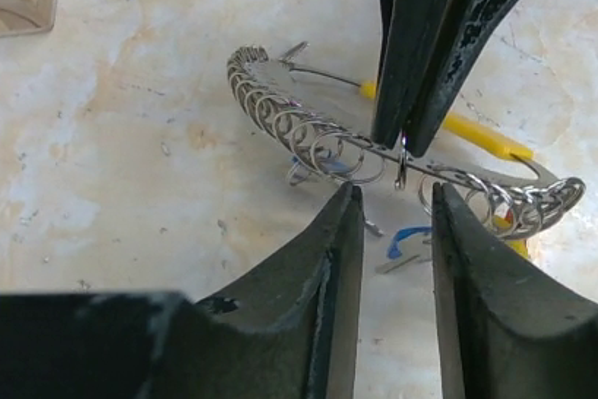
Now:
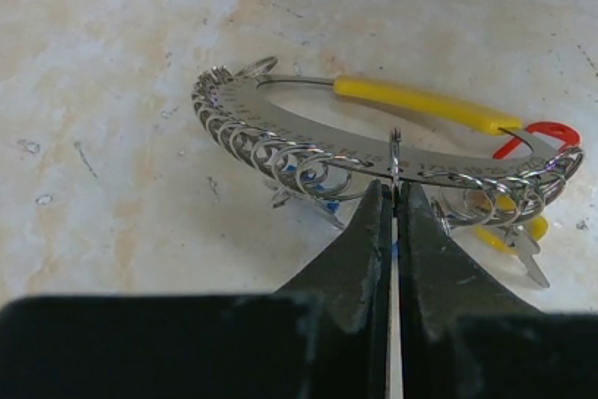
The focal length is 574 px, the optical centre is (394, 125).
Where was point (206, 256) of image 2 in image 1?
hidden
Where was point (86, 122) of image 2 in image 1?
out of view
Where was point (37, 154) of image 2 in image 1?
out of view
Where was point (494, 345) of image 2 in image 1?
on the gripper
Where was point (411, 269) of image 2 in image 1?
on the gripper
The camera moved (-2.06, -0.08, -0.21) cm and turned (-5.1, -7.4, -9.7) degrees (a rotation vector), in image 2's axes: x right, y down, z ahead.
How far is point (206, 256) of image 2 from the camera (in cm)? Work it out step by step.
In image 1: hidden, so can't triangulate
Depth by eye ≈ 22.2 cm
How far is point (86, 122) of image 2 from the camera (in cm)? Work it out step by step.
In image 1: out of view, so can't triangulate
Depth by eye ≈ 24.1 cm
